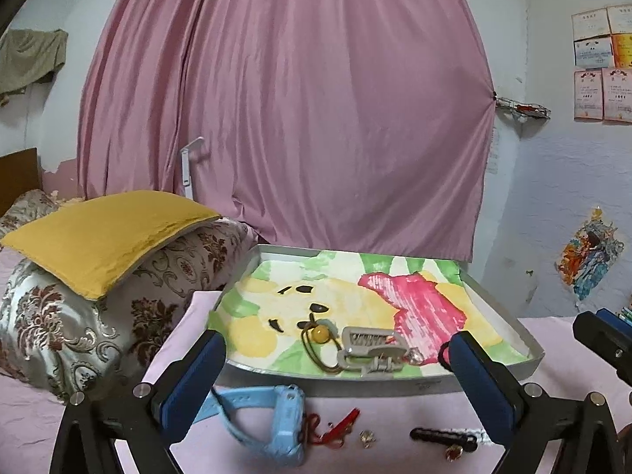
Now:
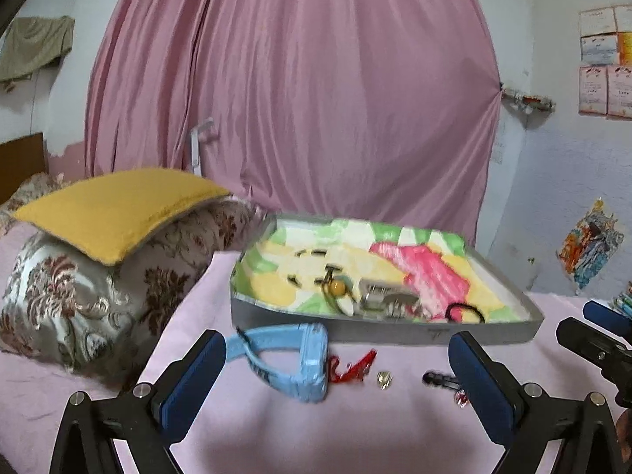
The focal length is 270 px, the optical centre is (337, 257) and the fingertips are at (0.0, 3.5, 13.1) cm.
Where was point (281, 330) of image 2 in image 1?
[256, 390]
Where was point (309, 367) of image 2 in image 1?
[282, 438]
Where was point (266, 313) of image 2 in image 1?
[240, 372]
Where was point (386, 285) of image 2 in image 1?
[372, 332]
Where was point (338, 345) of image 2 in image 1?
[319, 401]
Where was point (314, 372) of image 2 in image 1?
[288, 443]
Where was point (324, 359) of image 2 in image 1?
[299, 427]
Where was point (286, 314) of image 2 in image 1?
[260, 374]
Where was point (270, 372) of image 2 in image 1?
[244, 439]
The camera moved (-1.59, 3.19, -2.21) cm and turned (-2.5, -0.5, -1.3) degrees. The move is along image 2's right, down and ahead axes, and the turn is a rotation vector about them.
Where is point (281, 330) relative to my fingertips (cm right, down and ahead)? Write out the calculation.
Same point in image 1: (256, 390)
Lens distortion: too large to triangulate
Depth by eye: about 19.7 cm
Right of the camera: about -4.3 cm
Down from the camera: about 5.6 cm
From the fingertips = (right, down, depth) - fingertips = (-4.3, 5.6, 19.7) - (0.0, 3.5, 13.1) = (-4.3, 2.1, 6.6) cm
Would the fingertips close on that exact spot? no
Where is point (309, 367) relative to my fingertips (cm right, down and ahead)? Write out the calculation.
Same point in image 1: (282, 438)
Lens distortion: too large to triangulate
Depth by eye: about 15.7 cm
Right of the camera: about -1.8 cm
Down from the camera: about 6.8 cm
From the fingertips = (right, down, depth) - fingertips = (-1.8, 6.8, 15.7) - (0.0, 3.5, 13.1) = (-1.8, 3.3, 2.6) cm
Would the fingertips close on that exact spot? no
